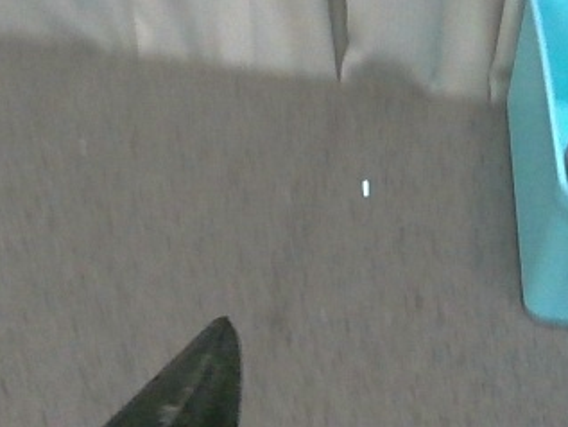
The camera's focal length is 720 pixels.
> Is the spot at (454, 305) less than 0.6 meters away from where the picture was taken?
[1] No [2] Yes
2
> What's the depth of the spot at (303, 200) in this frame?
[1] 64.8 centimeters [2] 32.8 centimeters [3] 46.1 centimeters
3
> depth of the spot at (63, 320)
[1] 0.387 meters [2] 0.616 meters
1
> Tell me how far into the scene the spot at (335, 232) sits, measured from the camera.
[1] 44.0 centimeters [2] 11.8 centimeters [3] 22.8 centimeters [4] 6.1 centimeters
1
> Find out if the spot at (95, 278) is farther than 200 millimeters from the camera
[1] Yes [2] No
1
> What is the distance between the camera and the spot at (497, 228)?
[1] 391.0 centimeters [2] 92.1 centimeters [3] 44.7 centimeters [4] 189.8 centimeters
3
